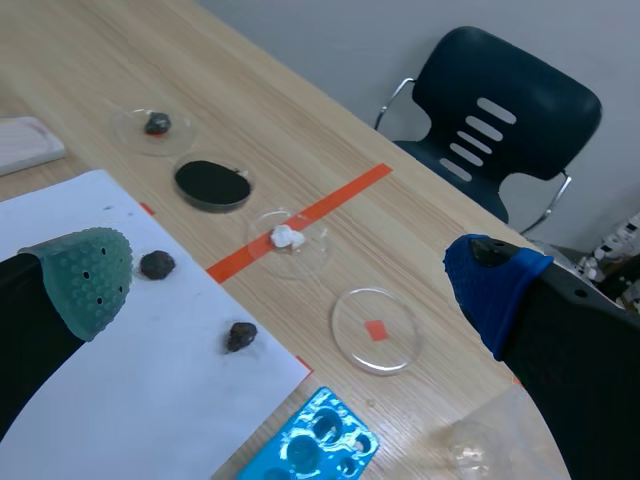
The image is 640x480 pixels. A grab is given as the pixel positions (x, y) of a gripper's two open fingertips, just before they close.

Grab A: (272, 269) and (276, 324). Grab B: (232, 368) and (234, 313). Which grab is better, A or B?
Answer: B

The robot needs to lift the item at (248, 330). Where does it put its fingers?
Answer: [[215, 333], [265, 347]]

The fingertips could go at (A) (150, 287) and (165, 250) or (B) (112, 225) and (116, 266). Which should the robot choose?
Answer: A

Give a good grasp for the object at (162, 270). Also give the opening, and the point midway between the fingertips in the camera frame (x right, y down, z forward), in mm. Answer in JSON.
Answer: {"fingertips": [[145, 294], [171, 245]], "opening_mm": 57, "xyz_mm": [-148, 27, 346]}

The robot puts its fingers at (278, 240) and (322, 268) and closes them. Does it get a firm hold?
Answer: No

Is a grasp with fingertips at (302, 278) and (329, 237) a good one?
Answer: No

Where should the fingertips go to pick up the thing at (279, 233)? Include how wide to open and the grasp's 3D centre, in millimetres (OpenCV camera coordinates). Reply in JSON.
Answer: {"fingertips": [[264, 237], [307, 242]], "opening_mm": 47, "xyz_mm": [-42, 2, 414]}

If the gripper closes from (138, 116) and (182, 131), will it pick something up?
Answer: Yes

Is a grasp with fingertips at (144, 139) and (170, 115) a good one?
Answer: Yes

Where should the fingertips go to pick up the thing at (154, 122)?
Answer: [[141, 120], [175, 133]]

